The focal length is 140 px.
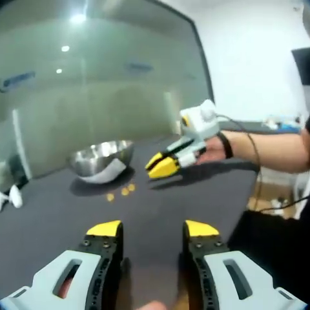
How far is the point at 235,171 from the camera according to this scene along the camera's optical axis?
30.0 centimetres

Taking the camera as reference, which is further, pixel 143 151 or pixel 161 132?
pixel 161 132

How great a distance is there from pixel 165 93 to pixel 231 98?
86.8cm

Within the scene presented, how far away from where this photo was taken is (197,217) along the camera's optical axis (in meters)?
0.189

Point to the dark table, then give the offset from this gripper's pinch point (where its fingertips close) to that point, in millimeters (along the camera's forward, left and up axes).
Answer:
(201, 193), offset (123, -93, -23)

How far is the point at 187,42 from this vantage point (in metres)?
1.094

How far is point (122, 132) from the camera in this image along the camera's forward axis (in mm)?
818

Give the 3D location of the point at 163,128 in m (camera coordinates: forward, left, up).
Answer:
(1.027, -0.066, 0.203)

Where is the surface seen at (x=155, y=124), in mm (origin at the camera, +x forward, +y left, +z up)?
(970, -2, 216)

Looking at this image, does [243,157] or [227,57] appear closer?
[243,157]

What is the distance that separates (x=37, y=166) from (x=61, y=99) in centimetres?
36.5

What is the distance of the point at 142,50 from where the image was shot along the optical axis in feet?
2.624

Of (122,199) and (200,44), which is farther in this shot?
(200,44)

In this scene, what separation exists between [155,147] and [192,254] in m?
0.620

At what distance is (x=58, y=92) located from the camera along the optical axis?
522mm

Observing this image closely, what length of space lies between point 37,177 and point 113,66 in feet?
2.518

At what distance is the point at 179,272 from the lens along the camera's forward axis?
10.6cm

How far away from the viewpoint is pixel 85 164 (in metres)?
0.281

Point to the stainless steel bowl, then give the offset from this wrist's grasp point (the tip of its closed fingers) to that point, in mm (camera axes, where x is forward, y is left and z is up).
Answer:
(100, 161), offset (160, 116, 39)
